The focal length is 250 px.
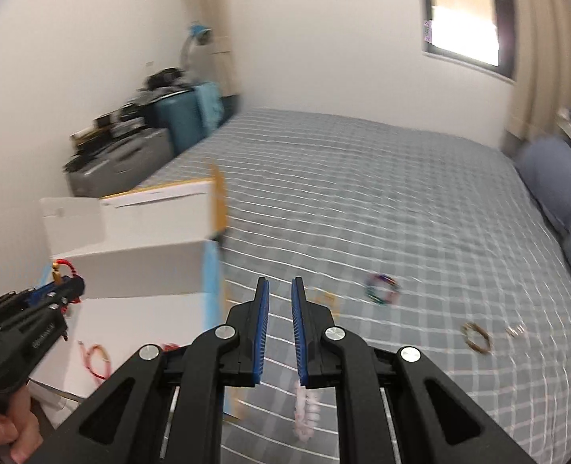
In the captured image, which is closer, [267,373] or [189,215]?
[267,373]

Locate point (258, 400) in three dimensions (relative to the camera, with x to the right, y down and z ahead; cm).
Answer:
(-3.4, 22.2, 26.5)

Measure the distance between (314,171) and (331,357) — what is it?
753 millimetres

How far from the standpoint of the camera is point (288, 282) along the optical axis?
42.1cm

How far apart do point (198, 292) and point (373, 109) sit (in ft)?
3.572

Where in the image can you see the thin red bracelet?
(95, 358)

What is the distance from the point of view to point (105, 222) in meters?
0.509

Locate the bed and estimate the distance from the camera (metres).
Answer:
(395, 205), 0.613 metres

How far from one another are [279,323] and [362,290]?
154mm

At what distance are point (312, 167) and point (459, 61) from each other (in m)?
0.890

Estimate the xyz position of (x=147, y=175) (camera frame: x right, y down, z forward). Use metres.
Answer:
(-0.555, -0.223, 0.856)

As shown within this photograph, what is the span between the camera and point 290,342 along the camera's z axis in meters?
0.332

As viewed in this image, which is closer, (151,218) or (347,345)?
(347,345)

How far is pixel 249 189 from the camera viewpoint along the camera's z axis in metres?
0.694

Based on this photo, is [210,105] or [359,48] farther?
[210,105]

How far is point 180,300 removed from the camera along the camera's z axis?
387 mm

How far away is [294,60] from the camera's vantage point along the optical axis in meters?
0.999

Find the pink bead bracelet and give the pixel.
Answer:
(304, 408)

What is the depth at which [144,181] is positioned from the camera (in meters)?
0.789

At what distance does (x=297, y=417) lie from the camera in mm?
248
